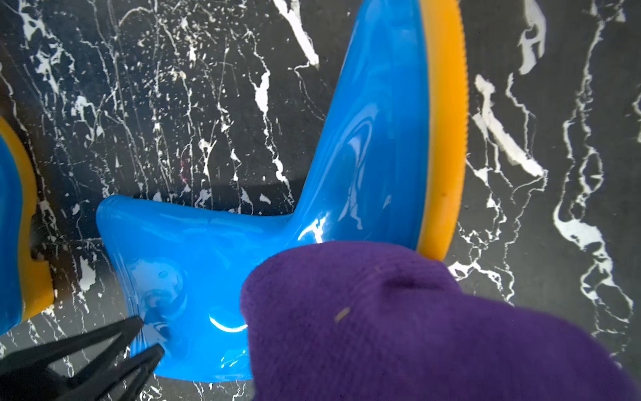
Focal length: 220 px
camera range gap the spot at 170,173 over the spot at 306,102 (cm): 4.0
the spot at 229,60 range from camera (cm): 18.5
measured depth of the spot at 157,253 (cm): 21.1
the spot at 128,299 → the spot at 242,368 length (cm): 13.3
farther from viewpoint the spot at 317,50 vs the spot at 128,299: spot at 128,299
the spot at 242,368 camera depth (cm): 21.2
